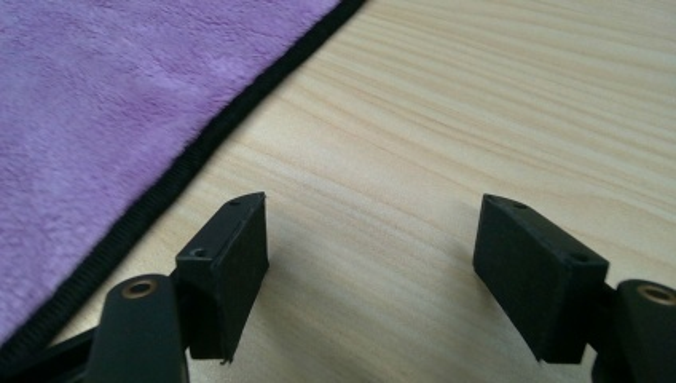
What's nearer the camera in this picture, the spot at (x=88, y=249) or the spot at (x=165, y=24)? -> Between the spot at (x=88, y=249) and the spot at (x=165, y=24), the one that comes first in depth is the spot at (x=88, y=249).
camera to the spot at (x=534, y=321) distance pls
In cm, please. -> The distance between the camera and the spot at (x=534, y=321) comes out to 6.7 cm.
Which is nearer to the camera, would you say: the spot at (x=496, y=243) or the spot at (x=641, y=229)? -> Measured from the camera, the closer of the spot at (x=496, y=243) and the spot at (x=641, y=229) is the spot at (x=496, y=243).
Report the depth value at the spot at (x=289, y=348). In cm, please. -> Along the camera's viewing axis, the spot at (x=289, y=348) is 9.4 cm out.
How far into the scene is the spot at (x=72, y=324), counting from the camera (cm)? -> The spot at (x=72, y=324) has a depth from the camera of 9.1 cm.
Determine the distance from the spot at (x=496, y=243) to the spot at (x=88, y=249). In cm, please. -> The distance from the spot at (x=496, y=243) to the spot at (x=88, y=249) is 11.9 cm.
